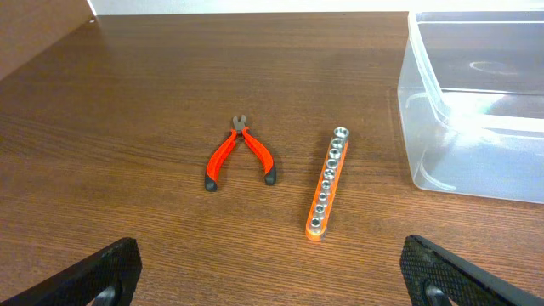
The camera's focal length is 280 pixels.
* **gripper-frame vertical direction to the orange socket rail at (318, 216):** down
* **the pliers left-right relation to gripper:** left
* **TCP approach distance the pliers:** 22.8 centimetres
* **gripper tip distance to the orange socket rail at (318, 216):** 14.7 centimetres
